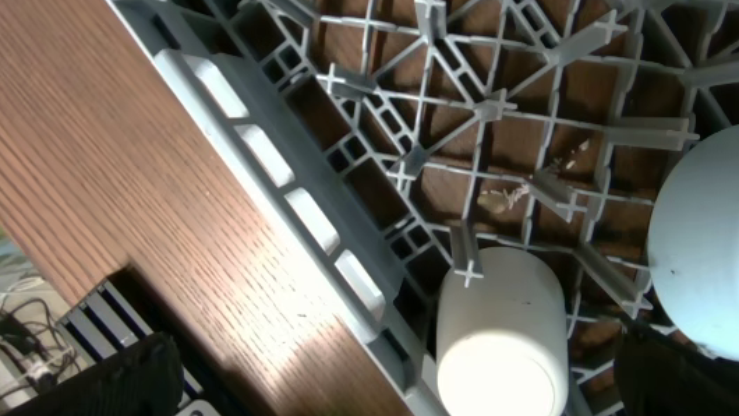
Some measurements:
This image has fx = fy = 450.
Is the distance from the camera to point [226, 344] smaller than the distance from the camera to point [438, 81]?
No.
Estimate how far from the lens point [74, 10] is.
About 31.2 centimeters.
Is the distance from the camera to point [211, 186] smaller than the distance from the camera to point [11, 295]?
Yes.
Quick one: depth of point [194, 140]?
About 31.7 centimeters.
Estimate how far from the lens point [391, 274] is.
About 26.4 centimeters.
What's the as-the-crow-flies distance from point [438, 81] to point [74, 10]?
About 25.3 centimeters.
